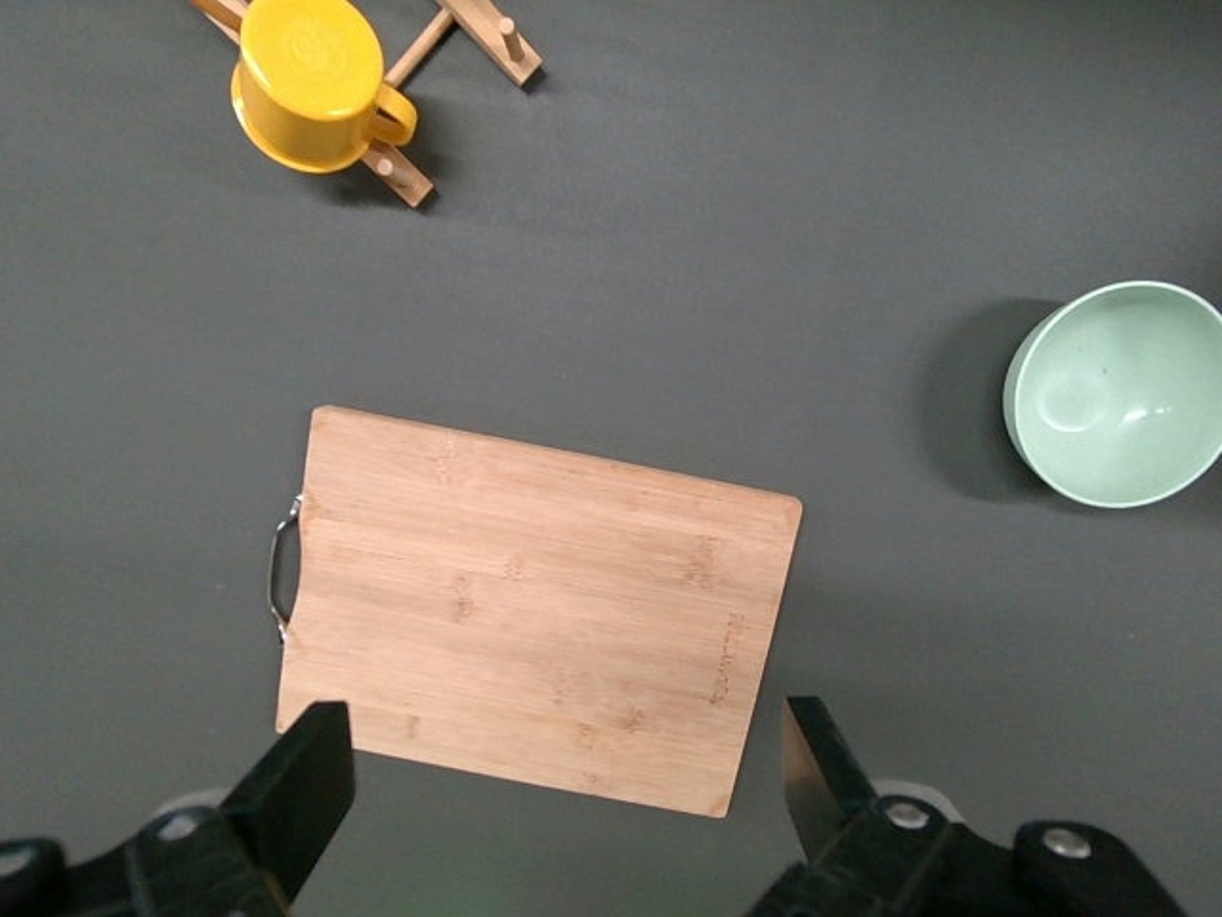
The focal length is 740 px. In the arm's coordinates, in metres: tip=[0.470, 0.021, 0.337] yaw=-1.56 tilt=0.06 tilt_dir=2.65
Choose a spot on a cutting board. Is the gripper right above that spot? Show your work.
Cutting board: at (541, 616)
Going straight down, the gripper lands at: (616, 489)
Offset right in the picture: about -0.054 m
Offset up in the picture: about -0.089 m
Picture right, in the arm's axes = (cos(yaw), sin(yaw)) = (cos(-1.56), sin(-1.56)) = (0.011, -1.000)
Picture up, in the arm's axes = (-sin(yaw), cos(yaw)) = (1.000, 0.011)
Move = offset right * picture right + offset up * picture up = -0.054 * (0.011, -1.000) + (-0.089) * (1.000, 0.011) = (-0.090, 0.053) m
New position = tip + move = (0.470, 0.021) + (-0.090, 0.053) = (0.380, 0.074) m
Distance to move = sqrt((-0.090)^2 + 0.053^2) = 0.104 m
Lined up (within 0.02 m)? 0.104 >= 0.02, so no
